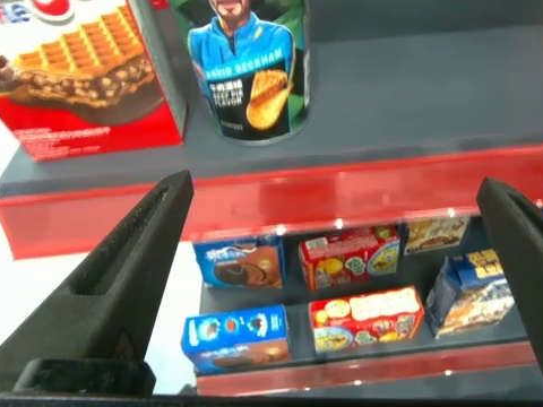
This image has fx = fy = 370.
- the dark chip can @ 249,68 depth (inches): 8
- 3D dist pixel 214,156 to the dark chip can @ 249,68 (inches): 2
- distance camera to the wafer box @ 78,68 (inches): 8
